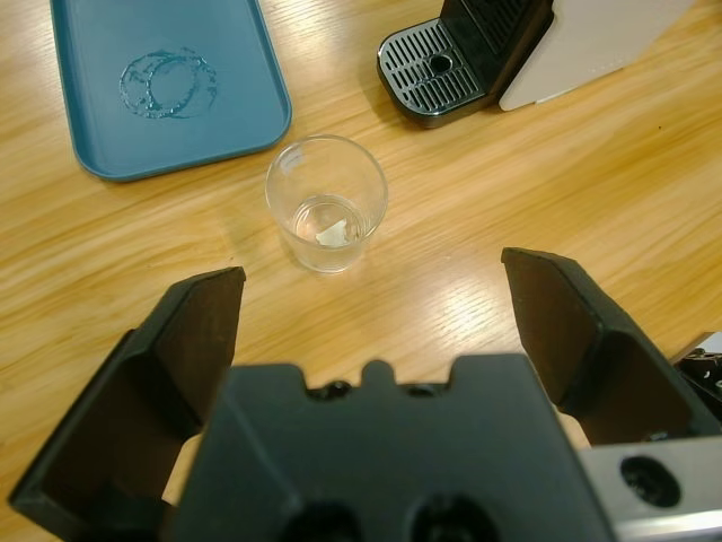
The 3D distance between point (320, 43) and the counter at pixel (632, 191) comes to 32.6 centimeters.
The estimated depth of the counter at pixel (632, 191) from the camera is 32.2 centimeters.
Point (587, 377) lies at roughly 7.9 centimeters from the camera.
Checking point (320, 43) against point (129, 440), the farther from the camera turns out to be point (320, 43).
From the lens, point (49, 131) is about 26.1 centimeters away.
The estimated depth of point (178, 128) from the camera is 27.3 centimeters.
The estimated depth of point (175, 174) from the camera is 26.8 centimeters.
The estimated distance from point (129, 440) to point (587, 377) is 10.2 centimeters.
